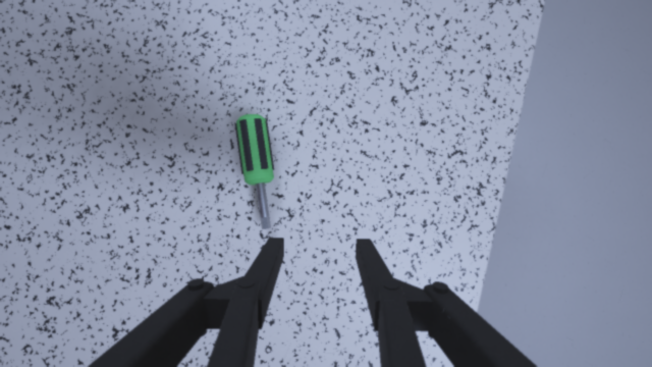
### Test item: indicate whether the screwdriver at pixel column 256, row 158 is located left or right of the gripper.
left

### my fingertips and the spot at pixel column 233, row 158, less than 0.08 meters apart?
no

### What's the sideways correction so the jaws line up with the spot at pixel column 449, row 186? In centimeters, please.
right 11.8 centimeters

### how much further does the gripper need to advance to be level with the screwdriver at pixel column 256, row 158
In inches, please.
4.2 inches

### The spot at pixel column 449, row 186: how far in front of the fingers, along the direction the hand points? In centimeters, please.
13.0 centimeters

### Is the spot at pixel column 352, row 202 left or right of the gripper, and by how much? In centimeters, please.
right 2.9 centimeters

